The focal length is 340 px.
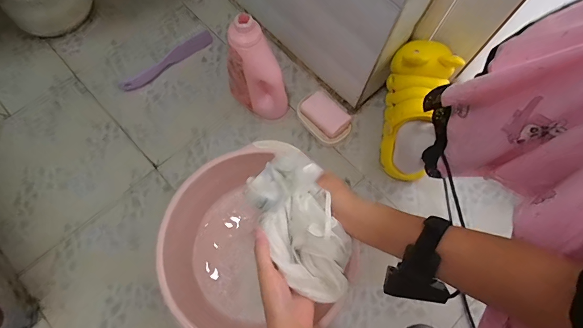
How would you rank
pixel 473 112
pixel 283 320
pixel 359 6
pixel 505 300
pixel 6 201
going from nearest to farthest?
1. pixel 505 300
2. pixel 283 320
3. pixel 473 112
4. pixel 359 6
5. pixel 6 201

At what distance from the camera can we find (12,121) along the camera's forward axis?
27.81 inches

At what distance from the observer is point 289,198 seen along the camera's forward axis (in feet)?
1.501

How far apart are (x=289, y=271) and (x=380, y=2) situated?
1.308ft

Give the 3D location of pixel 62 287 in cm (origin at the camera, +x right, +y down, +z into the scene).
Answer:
(-40.3, 21.7, 60.5)

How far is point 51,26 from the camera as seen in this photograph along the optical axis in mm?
738

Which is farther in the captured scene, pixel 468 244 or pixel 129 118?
pixel 129 118

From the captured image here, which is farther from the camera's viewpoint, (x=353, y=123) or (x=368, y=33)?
(x=353, y=123)

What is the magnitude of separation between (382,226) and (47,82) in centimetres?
76.1

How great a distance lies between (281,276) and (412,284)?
0.155 metres

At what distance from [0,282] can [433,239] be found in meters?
0.658

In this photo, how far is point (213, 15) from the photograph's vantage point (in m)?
0.816

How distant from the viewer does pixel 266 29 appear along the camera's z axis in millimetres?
807

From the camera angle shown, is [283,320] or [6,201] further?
[6,201]

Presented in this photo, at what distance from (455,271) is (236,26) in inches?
18.67

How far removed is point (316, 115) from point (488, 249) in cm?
44.3

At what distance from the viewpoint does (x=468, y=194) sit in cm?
69.3

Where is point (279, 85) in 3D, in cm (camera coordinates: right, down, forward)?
(-2.3, -14.8, 64.5)

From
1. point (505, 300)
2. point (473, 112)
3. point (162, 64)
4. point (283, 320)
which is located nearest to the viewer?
point (505, 300)

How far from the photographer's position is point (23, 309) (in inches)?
22.09

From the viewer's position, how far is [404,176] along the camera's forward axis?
66.5 cm

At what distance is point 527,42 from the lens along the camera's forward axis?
39.1 centimetres

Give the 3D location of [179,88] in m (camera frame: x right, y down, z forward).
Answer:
(-0.247, -0.168, 0.760)
